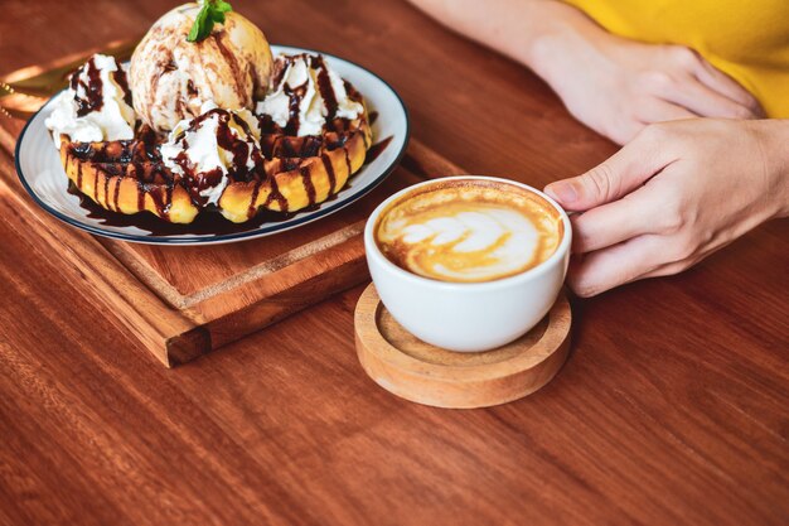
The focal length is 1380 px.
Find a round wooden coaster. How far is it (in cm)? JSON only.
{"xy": [458, 367], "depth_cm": 67.5}
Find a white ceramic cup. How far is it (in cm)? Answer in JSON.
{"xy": [468, 299], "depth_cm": 64.2}
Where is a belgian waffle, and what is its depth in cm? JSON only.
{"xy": [241, 197], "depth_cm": 75.6}
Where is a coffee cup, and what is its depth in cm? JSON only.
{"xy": [468, 259], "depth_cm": 67.3}
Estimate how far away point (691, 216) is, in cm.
72.3
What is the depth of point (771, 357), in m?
0.71
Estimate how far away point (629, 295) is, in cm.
75.1
